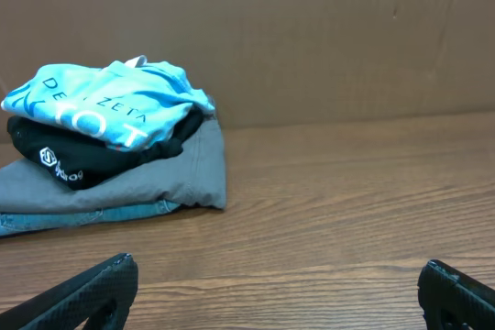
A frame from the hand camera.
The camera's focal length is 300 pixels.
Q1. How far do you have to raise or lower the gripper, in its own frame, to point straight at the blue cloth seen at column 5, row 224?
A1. Down: 135mm.

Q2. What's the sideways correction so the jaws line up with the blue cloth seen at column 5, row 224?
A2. Left: 312mm.

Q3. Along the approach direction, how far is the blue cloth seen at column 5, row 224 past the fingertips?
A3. 200mm.

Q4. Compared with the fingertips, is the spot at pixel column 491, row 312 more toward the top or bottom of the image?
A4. Bottom.

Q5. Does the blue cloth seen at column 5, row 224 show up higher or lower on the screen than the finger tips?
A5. Higher.

